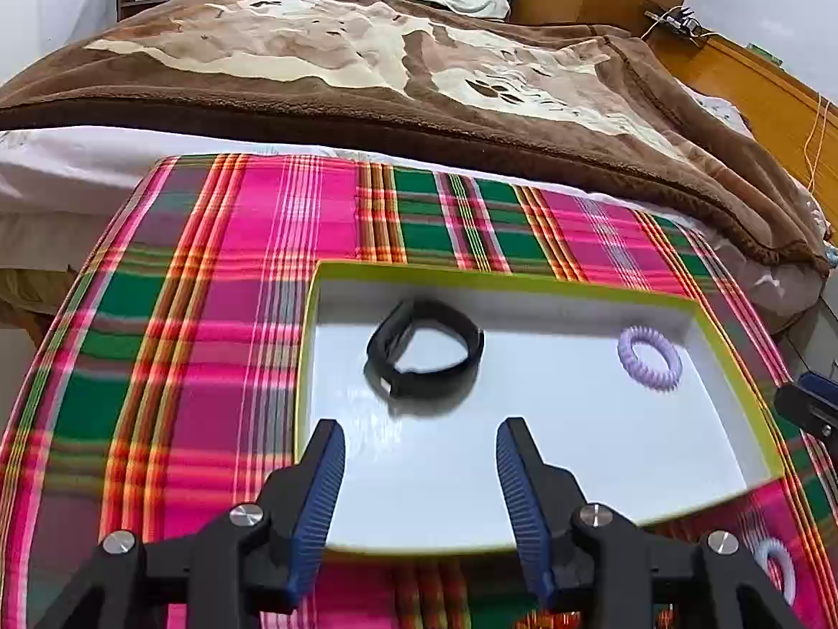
What translation vector, in m, points from the camera to the black wristband? Axes: x forward, y left, z up.
Answer: (0.213, -0.008, -0.033)
